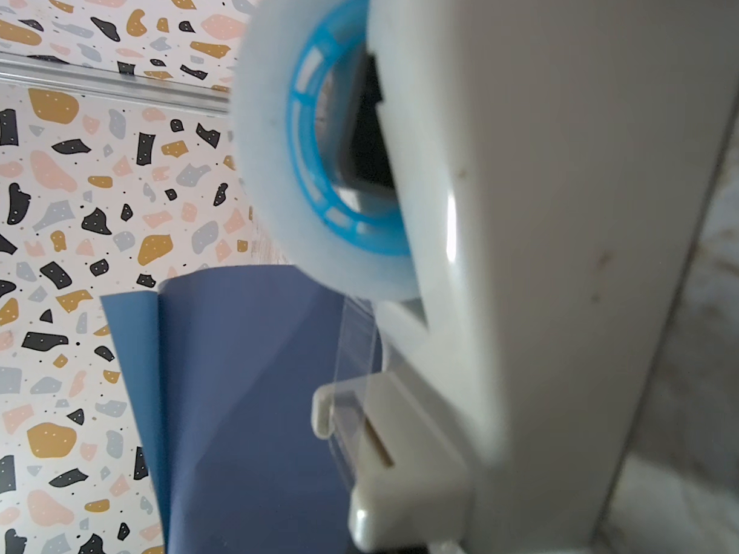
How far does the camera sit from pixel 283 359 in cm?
13.0

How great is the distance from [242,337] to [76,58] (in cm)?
72.3

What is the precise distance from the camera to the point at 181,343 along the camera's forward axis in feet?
0.45

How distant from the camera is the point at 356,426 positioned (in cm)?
8.3

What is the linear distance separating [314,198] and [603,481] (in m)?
0.07

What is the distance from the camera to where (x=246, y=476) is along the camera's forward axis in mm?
126

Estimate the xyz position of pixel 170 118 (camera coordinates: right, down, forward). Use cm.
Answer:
(-34.6, -26.0, 72.5)

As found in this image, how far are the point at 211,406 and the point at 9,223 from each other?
0.74 meters

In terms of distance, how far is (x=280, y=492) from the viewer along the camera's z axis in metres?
0.13

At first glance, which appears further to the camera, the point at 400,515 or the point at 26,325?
the point at 26,325

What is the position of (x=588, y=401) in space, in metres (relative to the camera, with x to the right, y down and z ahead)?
(0.034, 0.018, 0.062)

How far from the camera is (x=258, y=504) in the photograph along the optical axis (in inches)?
4.95

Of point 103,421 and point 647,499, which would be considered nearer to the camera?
point 647,499

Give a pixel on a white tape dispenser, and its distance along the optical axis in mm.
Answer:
[537, 225], 50 mm

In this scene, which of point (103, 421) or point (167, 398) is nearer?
point (167, 398)

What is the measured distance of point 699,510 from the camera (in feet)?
0.19

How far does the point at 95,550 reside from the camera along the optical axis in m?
0.70

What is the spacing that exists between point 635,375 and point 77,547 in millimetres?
898
